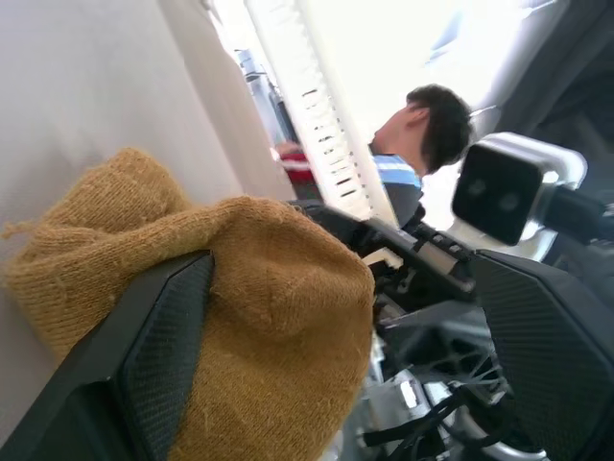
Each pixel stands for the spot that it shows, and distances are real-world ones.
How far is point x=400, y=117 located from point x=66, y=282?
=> Straight line: 98.5 centimetres.
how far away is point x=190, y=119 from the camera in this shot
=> Depth: 24.0 centimetres.
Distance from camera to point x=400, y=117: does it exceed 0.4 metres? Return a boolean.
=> True
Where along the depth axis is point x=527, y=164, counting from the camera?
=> Close to 15.2 centimetres.
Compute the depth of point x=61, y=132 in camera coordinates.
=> Depth: 10.9 centimetres.
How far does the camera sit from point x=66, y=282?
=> Roughly 7.6 centimetres from the viewpoint.
